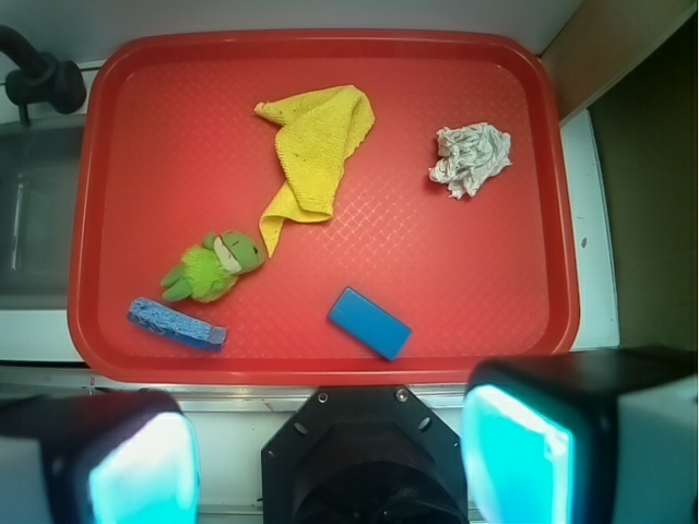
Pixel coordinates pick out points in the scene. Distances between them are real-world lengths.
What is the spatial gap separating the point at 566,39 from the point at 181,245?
0.39 m

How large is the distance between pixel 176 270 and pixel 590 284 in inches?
13.81

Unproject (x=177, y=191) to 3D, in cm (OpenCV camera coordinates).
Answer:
(-13.1, -6.4, 30.2)

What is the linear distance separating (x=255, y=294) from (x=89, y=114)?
21.5 cm

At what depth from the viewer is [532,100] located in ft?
1.04

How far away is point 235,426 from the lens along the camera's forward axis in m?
0.28

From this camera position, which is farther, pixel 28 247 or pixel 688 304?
pixel 28 247

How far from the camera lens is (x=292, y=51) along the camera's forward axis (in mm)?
316

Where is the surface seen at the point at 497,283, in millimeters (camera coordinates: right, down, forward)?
(139, 13, 299)

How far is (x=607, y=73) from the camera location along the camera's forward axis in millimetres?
257

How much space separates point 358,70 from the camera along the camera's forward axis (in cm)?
31.9

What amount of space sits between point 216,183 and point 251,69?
4.38 inches

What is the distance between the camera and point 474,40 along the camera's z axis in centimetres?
31.3

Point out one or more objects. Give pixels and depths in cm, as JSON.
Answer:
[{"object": "cloth", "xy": [315, 152], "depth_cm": 29.3}, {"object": "paper", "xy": [471, 161], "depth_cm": 28.9}, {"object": "sponge", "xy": [175, 323], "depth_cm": 27.4}, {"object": "block", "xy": [369, 323], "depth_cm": 28.1}, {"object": "toy", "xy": [209, 266], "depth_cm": 27.7}]

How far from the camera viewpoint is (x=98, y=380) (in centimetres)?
28.4

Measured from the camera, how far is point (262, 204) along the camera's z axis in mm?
302
